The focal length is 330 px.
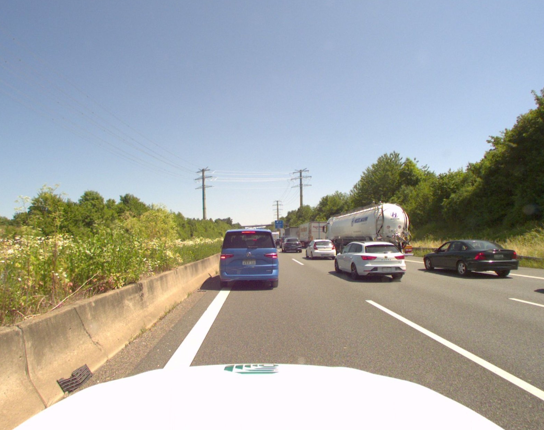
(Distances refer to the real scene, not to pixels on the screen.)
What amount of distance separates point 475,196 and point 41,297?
116 ft

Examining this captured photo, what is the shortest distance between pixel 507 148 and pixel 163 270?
3019 centimetres

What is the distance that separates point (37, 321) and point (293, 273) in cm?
1242

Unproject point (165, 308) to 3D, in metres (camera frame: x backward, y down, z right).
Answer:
(-6.65, 1.90, -2.22)

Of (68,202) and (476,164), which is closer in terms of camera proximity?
(476,164)

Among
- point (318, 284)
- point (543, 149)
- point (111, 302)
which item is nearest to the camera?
point (111, 302)

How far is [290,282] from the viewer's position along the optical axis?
11.9 metres

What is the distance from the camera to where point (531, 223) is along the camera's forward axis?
2502cm

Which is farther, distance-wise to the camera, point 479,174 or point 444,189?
point 444,189

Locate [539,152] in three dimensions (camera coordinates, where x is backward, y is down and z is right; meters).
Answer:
(-26.45, -4.42, 19.35)

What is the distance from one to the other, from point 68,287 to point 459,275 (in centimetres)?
1373

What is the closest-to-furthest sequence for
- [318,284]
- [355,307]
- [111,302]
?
[111,302], [355,307], [318,284]

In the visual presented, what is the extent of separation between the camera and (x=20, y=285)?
352 centimetres

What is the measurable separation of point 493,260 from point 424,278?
9.25ft

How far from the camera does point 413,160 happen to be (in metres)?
56.5

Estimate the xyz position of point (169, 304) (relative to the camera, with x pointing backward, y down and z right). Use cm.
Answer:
(-699, 192, -225)

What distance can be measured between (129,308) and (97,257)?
0.98m

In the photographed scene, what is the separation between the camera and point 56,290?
397 cm

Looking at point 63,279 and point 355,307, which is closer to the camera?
point 63,279

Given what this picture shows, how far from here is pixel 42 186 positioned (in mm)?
3782

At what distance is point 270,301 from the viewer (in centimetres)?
813

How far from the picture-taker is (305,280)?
486 inches

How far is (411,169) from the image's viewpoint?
5537 cm
